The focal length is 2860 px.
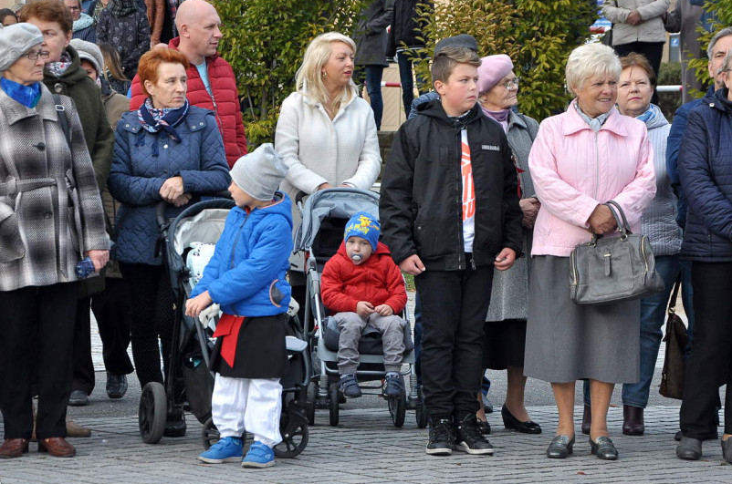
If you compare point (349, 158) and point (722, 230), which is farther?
point (349, 158)

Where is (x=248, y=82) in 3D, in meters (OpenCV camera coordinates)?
(-1.23, -1.67, 29.93)

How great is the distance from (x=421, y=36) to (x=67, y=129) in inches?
752

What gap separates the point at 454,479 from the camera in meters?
13.5

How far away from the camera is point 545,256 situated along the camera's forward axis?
14985mm

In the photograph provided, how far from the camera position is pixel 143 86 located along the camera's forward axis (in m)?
16.2

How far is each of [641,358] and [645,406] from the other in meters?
0.93

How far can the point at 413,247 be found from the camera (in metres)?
14.8

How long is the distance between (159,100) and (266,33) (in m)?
13.5

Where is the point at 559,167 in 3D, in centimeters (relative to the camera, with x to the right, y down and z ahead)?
(101, -39, 1489)

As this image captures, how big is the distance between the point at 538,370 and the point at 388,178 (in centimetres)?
128

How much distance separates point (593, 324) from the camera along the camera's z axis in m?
14.9

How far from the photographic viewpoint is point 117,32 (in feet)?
97.4

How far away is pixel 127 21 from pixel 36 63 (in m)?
15.3

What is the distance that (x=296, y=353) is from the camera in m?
14.8

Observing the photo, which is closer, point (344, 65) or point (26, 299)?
point (26, 299)

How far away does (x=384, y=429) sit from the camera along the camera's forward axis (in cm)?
1646

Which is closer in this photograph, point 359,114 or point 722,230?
point 722,230

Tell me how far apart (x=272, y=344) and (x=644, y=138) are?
7.90 feet

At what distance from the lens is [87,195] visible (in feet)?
48.6

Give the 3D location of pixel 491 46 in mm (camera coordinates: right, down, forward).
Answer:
(1291, -2019, 29467)
